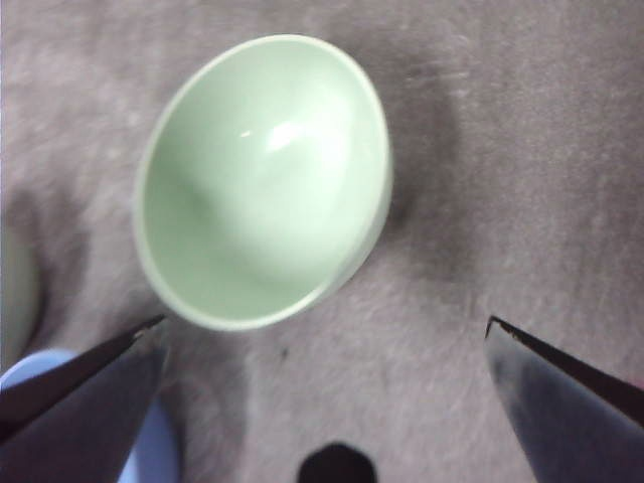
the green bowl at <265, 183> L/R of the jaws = left
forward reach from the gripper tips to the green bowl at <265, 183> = 6in
